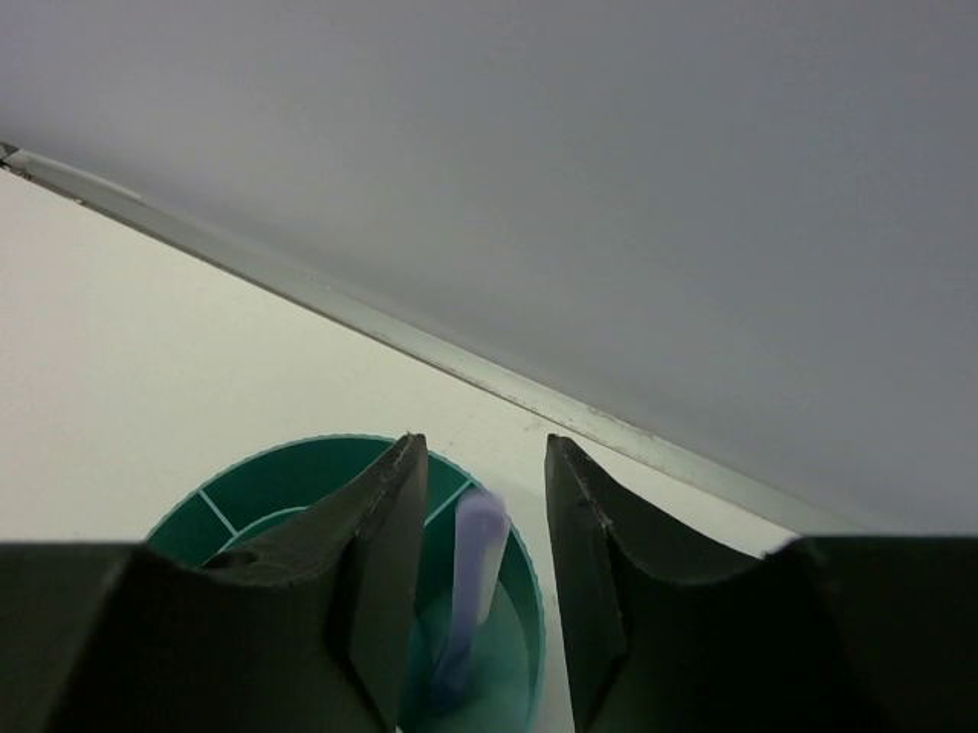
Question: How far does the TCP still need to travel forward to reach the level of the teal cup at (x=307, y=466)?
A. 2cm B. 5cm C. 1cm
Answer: B

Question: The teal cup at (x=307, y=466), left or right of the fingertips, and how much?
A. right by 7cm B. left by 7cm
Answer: B

